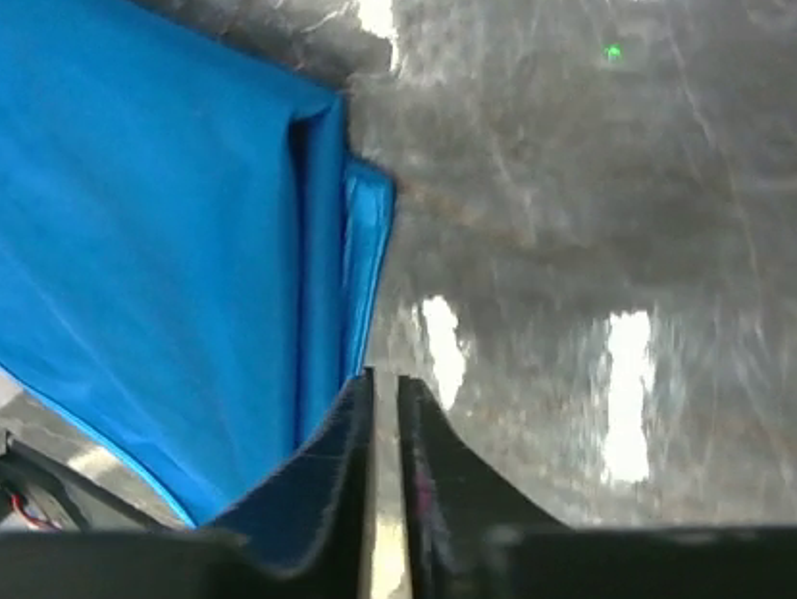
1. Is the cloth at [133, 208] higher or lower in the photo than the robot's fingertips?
Higher.
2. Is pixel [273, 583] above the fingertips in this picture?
No.
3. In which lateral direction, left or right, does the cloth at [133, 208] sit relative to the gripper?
Left.
